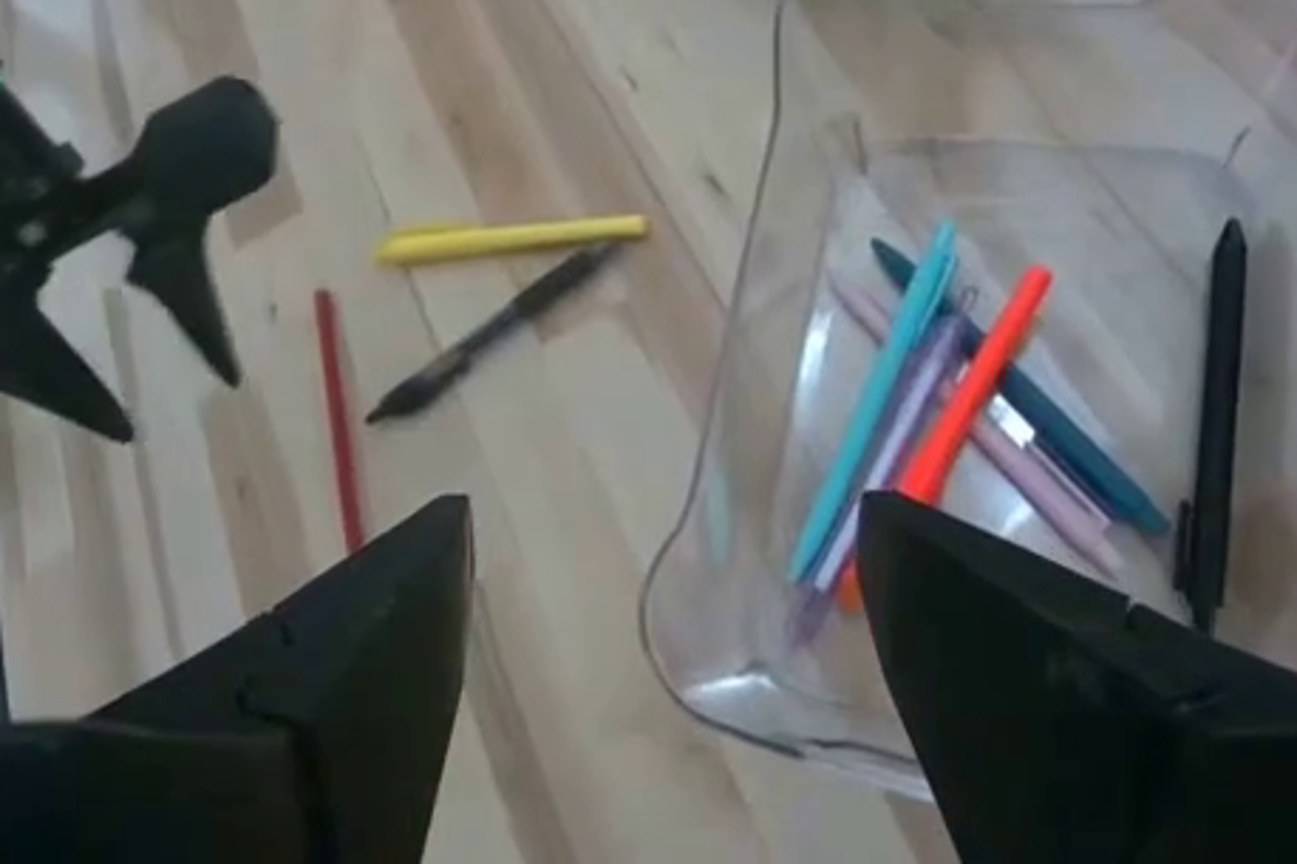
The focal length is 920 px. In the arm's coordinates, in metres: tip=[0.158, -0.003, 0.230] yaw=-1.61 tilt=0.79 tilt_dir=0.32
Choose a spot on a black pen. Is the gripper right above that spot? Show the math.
Black pen: at (491, 335)
Spot straight below the gripper: (841, 659)
Gap right in the picture ≈ -0.142 m
Gap up in the picture ≈ 0.144 m
Picture right, in the arm's axes = (cos(yaw), sin(yaw)) = (cos(-1.61), sin(-1.61)) = (-0.039, -0.999)
Picture up, in the arm's axes = (-sin(yaw), cos(yaw)) = (0.999, -0.039)
Move = gap right × picture right + gap up × picture up = -0.142 × (-0.039, -0.999) + 0.144 × (0.999, -0.039) = (0.149, 0.136) m
Target = tip + move = (0.158, -0.003) + (0.149, 0.136) = (0.307, 0.133) m
Length of the move = √(0.149² + 0.136²) = 0.202 m
Lined up (within 0.02 m)? 0.202 ≥ 0.02, so no
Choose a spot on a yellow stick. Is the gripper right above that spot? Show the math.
Yellow stick: at (511, 236)
Spot straight below the gripper: (841, 659)
Gap right in the picture ≈ -0.131 m
Gap up in the picture ≈ 0.191 m
Picture right, in the arm's axes = (cos(yaw), sin(yaw)) = (cos(-1.61), sin(-1.61)) = (-0.039, -0.999)
Picture up, in the arm's axes = (-sin(yaw), cos(yaw)) = (0.999, -0.039)
Move = gap right × picture right + gap up × picture up = -0.131 × (-0.039, -0.999) + 0.191 × (0.999, -0.039) = (0.196, 0.123) m
Target = tip + move = (0.158, -0.003) + (0.196, 0.123) = (0.354, 0.120) m
Length of the move = √(0.196² + 0.123²) = 0.231 m
Lined up (within 0.02 m)? 0.231 ≥ 0.02, so no
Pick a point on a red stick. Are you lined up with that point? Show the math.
Red stick: at (335, 420)
Spot straight below the gripper: (841, 659)
Gap right in the picture ≈ -0.222 m
Gap up in the picture ≈ 0.112 m
Picture right, in the arm's axes = (cos(yaw), sin(yaw)) = (cos(-1.61), sin(-1.61)) = (-0.039, -0.999)
Picture up, in the arm's axes = (-sin(yaw), cos(yaw)) = (0.999, -0.039)
Move = gap right × picture right + gap up × picture up = -0.222 × (-0.039, -0.999) + 0.112 × (0.999, -0.039) = (0.121, 0.217) m
Target = tip + move = (0.158, -0.003) + (0.121, 0.217) = (0.279, 0.214) m
Length of the move = √(0.121² + 0.217²) = 0.248 m
Lined up (within 0.02 m)? 0.248 ≥ 0.02, so no
